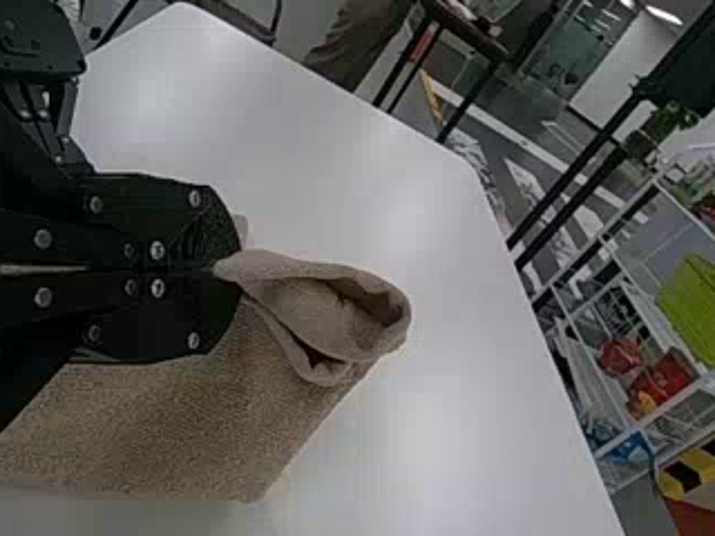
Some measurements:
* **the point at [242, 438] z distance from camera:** 28.3 centimeters.
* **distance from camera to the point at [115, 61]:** 57.3 centimeters.
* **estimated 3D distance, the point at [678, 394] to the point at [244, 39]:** 142.1 centimeters.
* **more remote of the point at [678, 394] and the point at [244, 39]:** The point at [678, 394].
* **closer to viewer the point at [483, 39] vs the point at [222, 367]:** The point at [222, 367].
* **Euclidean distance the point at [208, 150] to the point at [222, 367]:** 32.6 centimeters.
